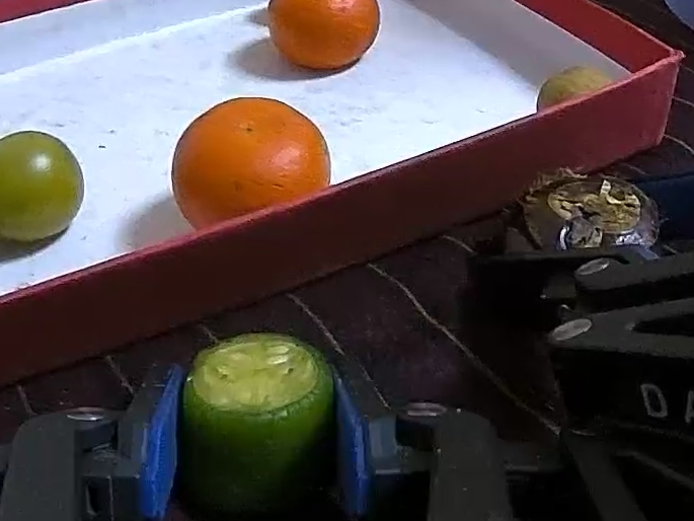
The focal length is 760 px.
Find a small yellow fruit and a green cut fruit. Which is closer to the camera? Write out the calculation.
Small yellow fruit: pixel (574, 81), depth ≈ 22.2 cm
Green cut fruit: pixel (259, 397), depth ≈ 13.3 cm
Compare the depths: 13.3 < 22.2
Closer: green cut fruit
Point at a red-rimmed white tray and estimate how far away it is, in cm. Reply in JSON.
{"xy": [112, 59], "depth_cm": 32.0}
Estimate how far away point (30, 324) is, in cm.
16.7
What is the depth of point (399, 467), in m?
0.100
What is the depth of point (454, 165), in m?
0.191
